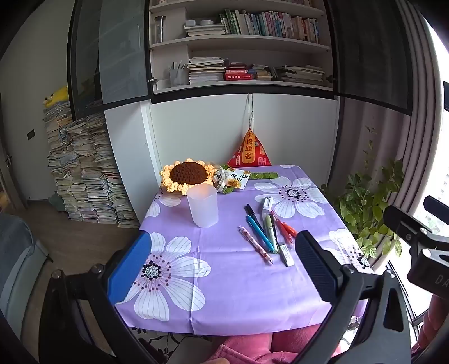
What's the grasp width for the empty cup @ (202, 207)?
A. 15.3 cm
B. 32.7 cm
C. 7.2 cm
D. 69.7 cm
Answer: C
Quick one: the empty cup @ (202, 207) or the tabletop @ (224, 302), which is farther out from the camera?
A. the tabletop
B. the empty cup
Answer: B
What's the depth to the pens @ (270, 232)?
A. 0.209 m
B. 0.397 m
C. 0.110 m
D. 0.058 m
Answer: B
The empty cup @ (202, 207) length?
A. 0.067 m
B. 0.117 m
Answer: B
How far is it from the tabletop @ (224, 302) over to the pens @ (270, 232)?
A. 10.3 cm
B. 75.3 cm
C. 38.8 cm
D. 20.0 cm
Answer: D
